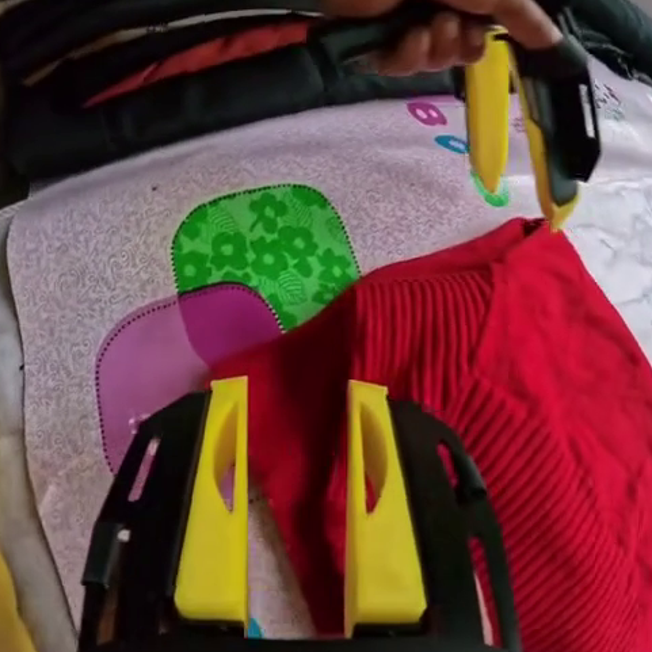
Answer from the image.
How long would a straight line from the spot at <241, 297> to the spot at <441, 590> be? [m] Best guess: 0.235m.
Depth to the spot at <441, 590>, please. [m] Approximately 0.057m.
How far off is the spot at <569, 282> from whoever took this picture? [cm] 29.8cm or so.
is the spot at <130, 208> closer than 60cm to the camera yes
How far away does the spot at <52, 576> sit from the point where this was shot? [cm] The spot at <52, 576> sits about 17.0cm away.
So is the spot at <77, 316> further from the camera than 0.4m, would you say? no
